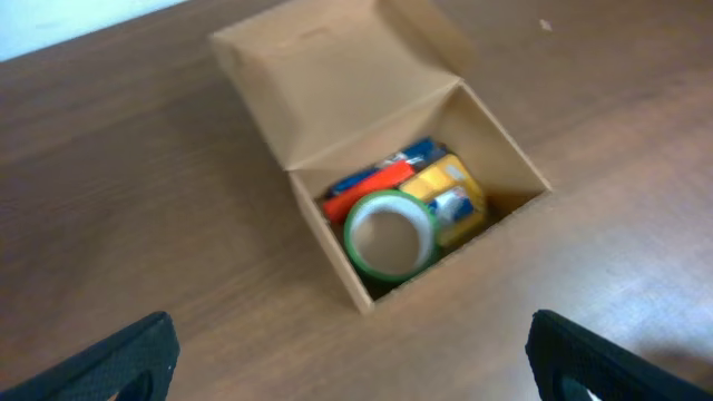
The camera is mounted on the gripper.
In the end effector frame, what up/down move lines me up with the lid?
[a] up by 1.5 inches [b] down by 1.5 inches
[a] up by 1.5 inches
how far left-right is the red marker relative to the hand
[a] left by 1.6 inches [b] right by 1.6 inches
[b] right by 1.6 inches
Tell the distance of the fingers tips to the green tape roll.
[a] 44.4 inches [b] 23.2 inches [c] 12.1 inches
[c] 12.1 inches
